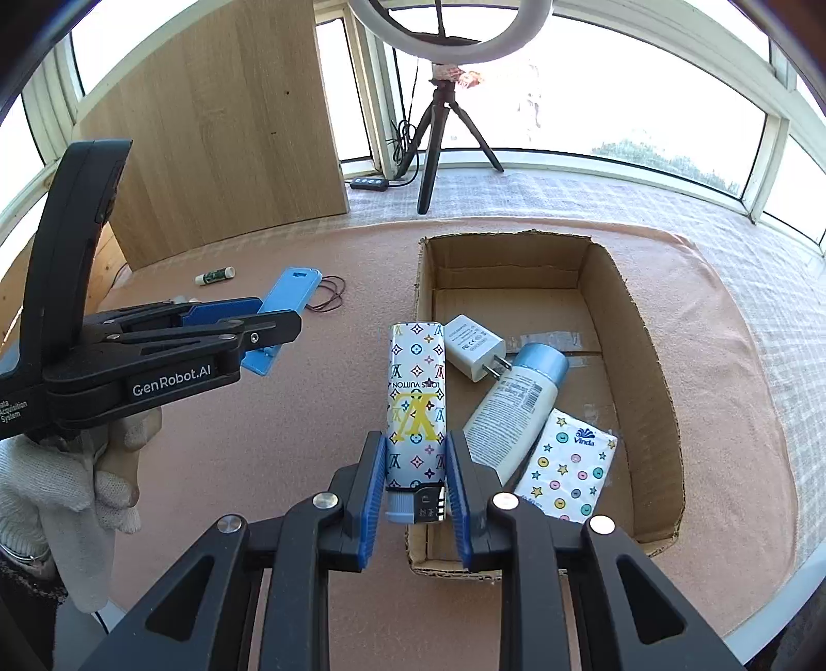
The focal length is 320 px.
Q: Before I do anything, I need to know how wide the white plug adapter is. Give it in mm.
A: 51
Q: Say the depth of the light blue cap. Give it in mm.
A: 222
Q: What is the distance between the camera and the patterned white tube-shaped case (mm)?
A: 120
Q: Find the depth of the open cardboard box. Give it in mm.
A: 160
